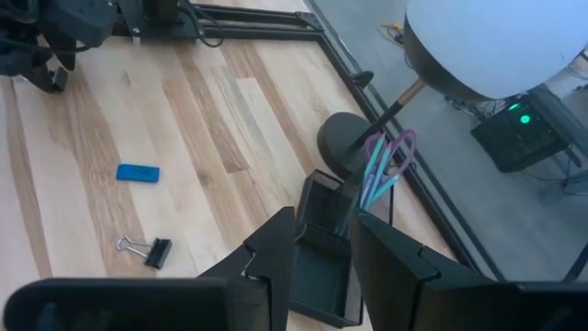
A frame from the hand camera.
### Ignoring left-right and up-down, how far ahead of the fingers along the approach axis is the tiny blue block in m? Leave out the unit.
0.26

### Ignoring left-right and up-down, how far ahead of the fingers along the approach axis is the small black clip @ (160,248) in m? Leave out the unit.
0.20

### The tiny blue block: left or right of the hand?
left

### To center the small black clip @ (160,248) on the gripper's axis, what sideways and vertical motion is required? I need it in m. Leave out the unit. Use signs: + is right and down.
-0.17, 0.16

